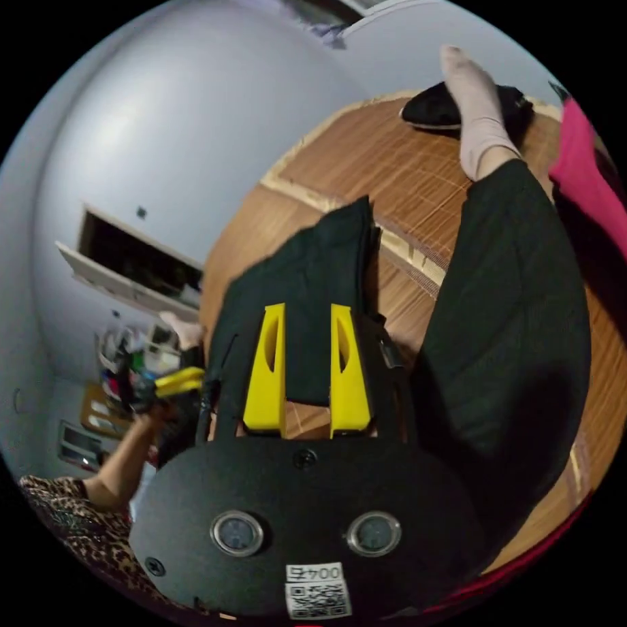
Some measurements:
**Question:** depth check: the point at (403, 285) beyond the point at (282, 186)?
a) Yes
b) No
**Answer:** b

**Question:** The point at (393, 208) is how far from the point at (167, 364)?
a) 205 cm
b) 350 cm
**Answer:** b

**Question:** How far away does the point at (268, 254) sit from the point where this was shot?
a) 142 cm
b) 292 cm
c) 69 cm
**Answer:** c

